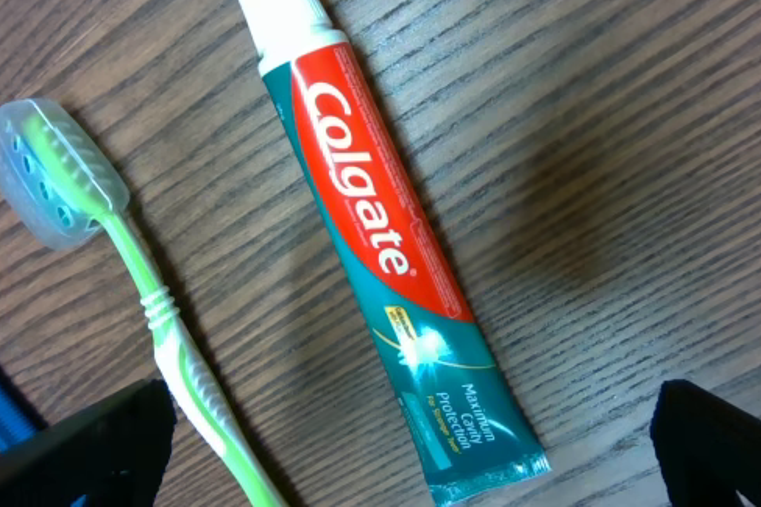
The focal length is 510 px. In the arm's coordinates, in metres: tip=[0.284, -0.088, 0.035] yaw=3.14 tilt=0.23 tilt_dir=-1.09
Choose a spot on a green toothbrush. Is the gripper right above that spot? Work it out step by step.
Green toothbrush: at (61, 186)
Spot straight below the gripper: (419, 340)
Offset right in the image ≈ -0.093 m
Offset up in the image ≈ 0.036 m
Image right, in the arm's axes = (cos(yaw), sin(yaw)) = (cos(3.14), sin(3.14)) = (-1.000, 0.002)
Image up, in the arm's axes = (-sin(yaw), cos(yaw)) = (-0.002, -1.000)
Move = offset right × image right + offset up × image up = -0.093 × (-1.000, 0.002) + 0.036 × (-0.002, -1.000) = (0.093, -0.036) m
Target = tip + move = (0.284, -0.088) + (0.093, -0.036) = (0.377, -0.124) m
Distance to move = √(0.093² + (-0.036)²) = 0.100 m
Lined up (within 0.02 m)? 0.100 ≥ 0.02, so no
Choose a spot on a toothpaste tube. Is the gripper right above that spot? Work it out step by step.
Toothpaste tube: at (481, 453)
Spot straight below the gripper: (419, 340)
Offset right in the image ≈ 0.016 m
Offset up in the image ≈ -0.034 m
Image right, in the arm's axes = (cos(yaw), sin(yaw)) = (cos(3.14), sin(3.14)) = (-1.000, 0.002)
Image up, in the arm's axes = (-sin(yaw), cos(yaw)) = (-0.002, -1.000)
Move = offset right × image right + offset up × image up = 0.016 × (-1.000, 0.002) + (-0.034) × (-0.002, -1.000) = (-0.016, 0.034) m
Target = tip + move = (0.284, -0.088) + (-0.016, 0.034) = (0.268, -0.054) m
Distance to move = √((-0.016)² + 0.034²) = 0.038 m
Lined up (within 0.02 m)? 0.038 ≥ 0.02, so no
